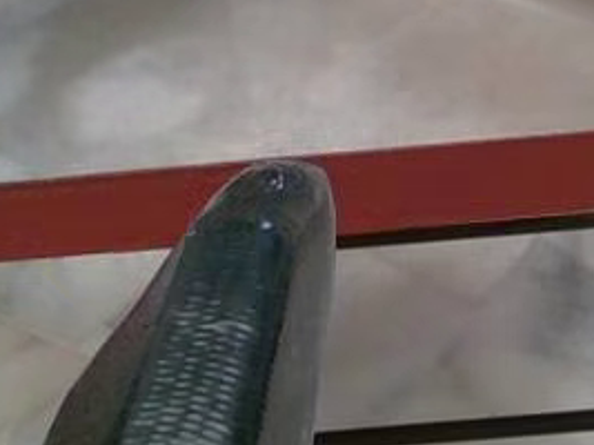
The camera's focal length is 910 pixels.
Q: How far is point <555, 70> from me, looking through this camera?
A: 154 millimeters.
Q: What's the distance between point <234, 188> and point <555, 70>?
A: 86 millimeters.
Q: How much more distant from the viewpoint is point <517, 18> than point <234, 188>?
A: 78 millimeters.
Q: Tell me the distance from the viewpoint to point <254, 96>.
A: 163 millimeters.
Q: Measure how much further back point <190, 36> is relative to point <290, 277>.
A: 107 millimeters.
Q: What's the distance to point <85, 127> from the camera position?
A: 164 millimeters.
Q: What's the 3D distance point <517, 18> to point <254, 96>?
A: 52 millimeters.
